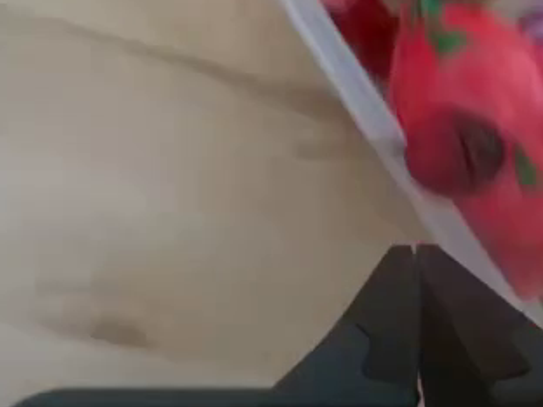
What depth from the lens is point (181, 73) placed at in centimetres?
18.8

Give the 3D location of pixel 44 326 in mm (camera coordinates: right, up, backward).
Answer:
(-67, -37, -187)

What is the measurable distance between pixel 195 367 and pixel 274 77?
9.7 centimetres

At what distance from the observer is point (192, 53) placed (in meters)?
0.188

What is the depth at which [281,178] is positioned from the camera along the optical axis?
7.45 inches

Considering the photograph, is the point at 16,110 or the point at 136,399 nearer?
the point at 136,399

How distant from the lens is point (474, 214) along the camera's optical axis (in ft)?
0.467

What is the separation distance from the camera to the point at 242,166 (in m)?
0.189

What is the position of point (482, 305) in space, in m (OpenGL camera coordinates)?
(0.029, -0.014, -0.076)

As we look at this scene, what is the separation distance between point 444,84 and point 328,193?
6.6 centimetres

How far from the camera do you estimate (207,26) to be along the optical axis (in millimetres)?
188

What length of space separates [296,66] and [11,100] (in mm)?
89

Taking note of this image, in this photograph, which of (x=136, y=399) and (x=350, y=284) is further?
(x=350, y=284)

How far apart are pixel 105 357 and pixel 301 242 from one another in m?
0.070

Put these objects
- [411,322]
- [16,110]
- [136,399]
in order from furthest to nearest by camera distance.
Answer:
[16,110], [411,322], [136,399]

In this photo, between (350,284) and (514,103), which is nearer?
(514,103)

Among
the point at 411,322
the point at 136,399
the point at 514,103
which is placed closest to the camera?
the point at 136,399

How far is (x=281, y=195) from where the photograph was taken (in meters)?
0.189

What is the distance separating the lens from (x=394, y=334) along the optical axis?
6.9cm

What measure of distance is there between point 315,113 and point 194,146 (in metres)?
0.041

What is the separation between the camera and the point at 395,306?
78mm

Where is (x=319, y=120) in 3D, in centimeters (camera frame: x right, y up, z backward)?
(1.7, 2.8, -18.9)
